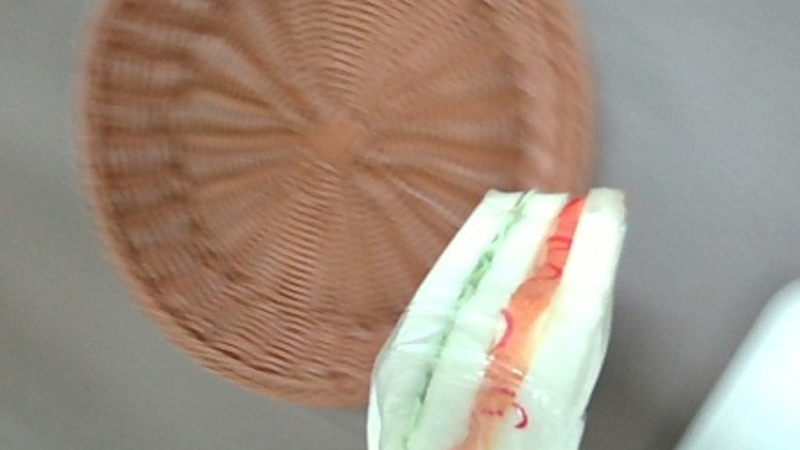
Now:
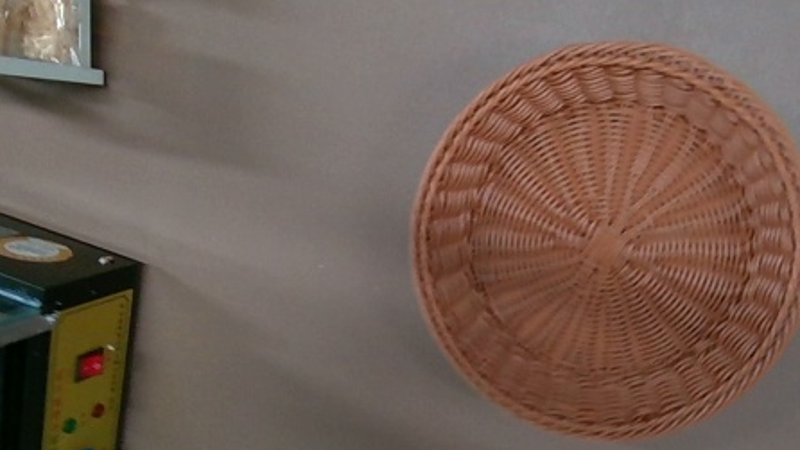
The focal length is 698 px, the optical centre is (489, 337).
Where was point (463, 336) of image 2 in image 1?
[139, 228]
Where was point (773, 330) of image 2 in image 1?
hidden
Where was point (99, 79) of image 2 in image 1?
out of view
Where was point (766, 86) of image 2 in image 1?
out of view
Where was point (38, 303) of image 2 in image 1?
out of view
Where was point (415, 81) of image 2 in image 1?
out of view
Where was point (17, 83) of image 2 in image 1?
out of view
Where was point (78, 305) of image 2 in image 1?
out of view
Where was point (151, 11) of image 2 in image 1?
out of view
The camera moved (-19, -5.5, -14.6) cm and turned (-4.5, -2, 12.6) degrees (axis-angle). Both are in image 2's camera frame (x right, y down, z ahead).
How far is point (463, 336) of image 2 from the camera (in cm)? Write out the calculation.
Match in image 1: (139, 228)
Lens distortion: small
With the camera's turn undone = (139, 228) rotated by (4.5, 2, -12.6) degrees = (144, 250)
Parallax in x = 144 - 463 = -319 px
Pixels from centre = 144 - 489 = -345 px
Depth = (focal length × move right - pixels from centre × move ahead) / parallax = (698 × (-19) - (-345) × (-14.6)) / (-319) = (-13262 - 5037) / (-319) = -18299 / (-319) = 57.4 cm
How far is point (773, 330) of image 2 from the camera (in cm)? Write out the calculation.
Match in image 1: hidden, so can't triangulate
Depth by eye ≈ 49.7 cm
